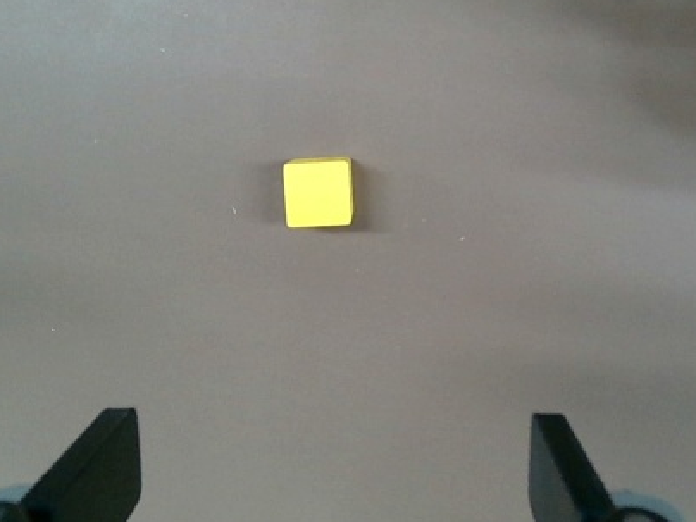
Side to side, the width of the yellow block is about 5 cm.
